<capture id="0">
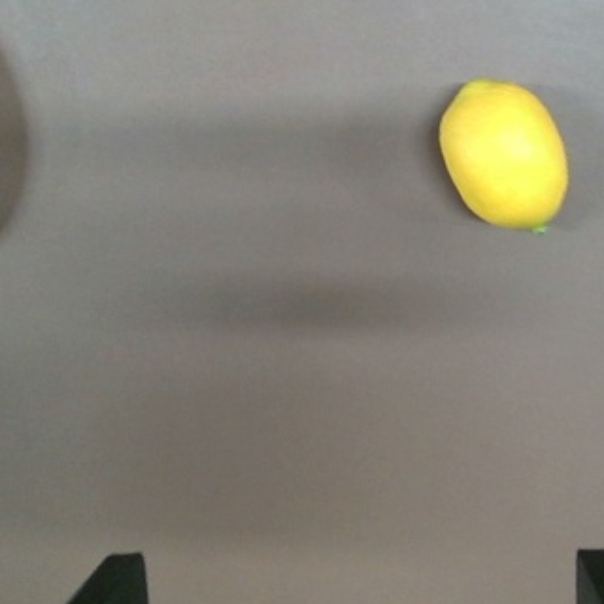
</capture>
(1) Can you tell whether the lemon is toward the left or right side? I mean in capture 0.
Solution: right
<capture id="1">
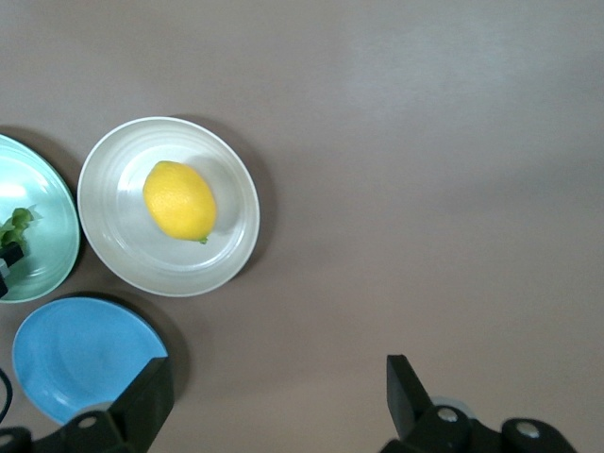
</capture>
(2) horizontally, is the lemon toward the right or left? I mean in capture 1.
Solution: left
